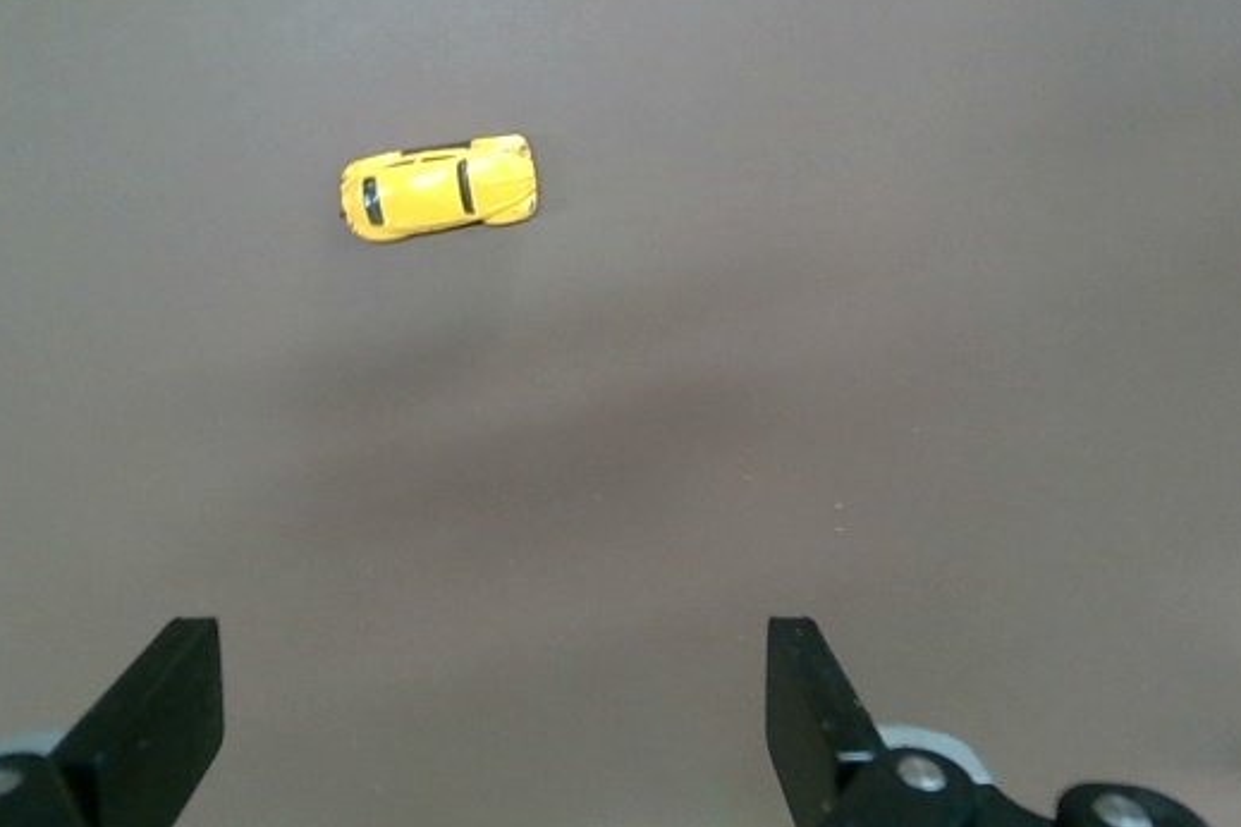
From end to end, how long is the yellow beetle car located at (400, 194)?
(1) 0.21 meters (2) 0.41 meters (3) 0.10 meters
(3)
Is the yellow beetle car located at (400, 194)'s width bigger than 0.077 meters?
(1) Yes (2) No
(2)
